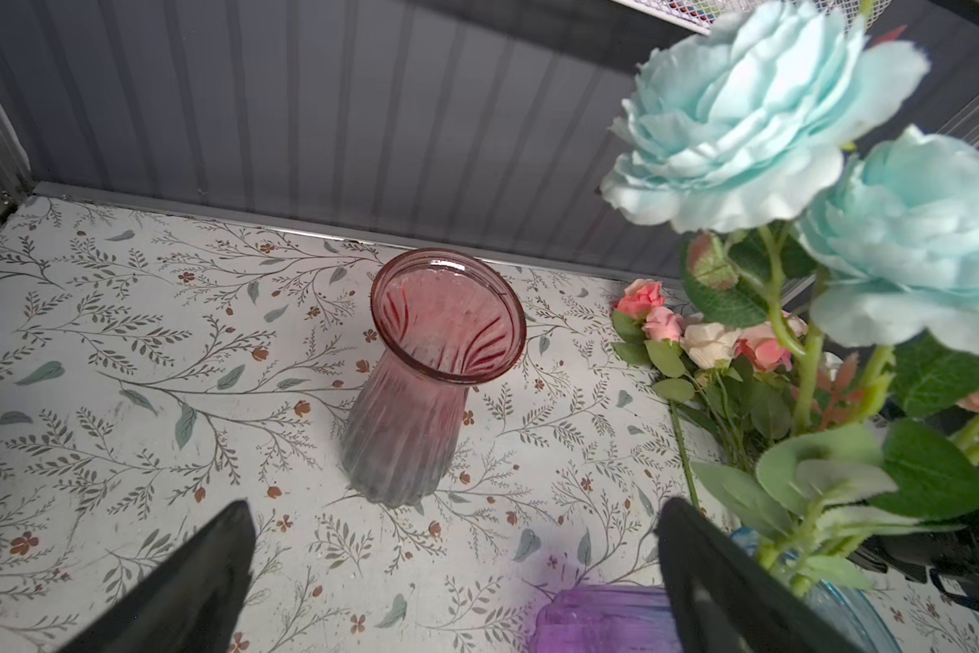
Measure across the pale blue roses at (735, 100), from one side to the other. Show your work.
Physical size ≈ 5.3 cm
Edges: (672, 45), (831, 184)
Size in the image = sqrt((831 - 672)^2 + (184 - 45)^2) = 211 px
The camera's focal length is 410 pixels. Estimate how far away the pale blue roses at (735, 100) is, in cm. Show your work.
Depth = focal length * physical size / size in the image = 410 * 5.3 / 211 = 10.3 cm
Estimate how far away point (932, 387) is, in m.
0.138
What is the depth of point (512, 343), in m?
0.254
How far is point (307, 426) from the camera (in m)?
0.398
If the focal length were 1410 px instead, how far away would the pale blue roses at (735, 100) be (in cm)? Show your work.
Depth = focal length * physical size / size in the image = 1410 * 5.3 / 211 = 35.4 cm
